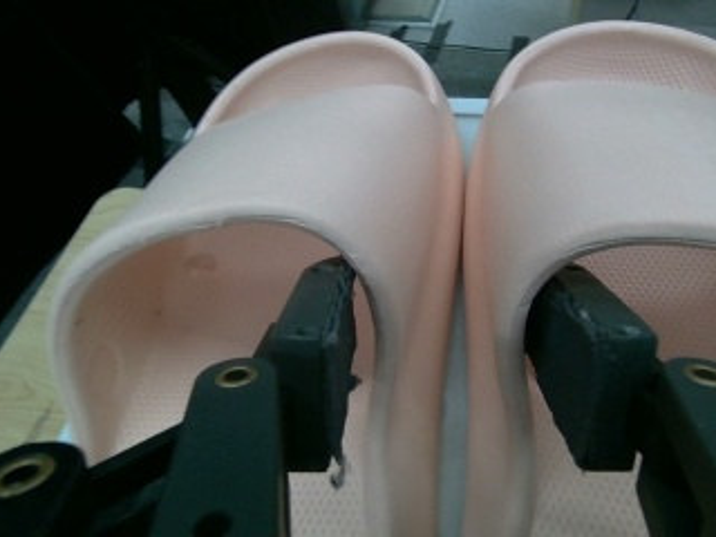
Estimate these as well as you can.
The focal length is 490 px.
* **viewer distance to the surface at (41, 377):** 0.4 metres
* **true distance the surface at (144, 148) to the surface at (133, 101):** 0.2 metres
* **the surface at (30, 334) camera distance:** 0.4 metres
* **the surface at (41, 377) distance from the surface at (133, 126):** 1.3 metres
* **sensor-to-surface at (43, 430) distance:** 0.4 metres
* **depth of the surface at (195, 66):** 1.4 metres
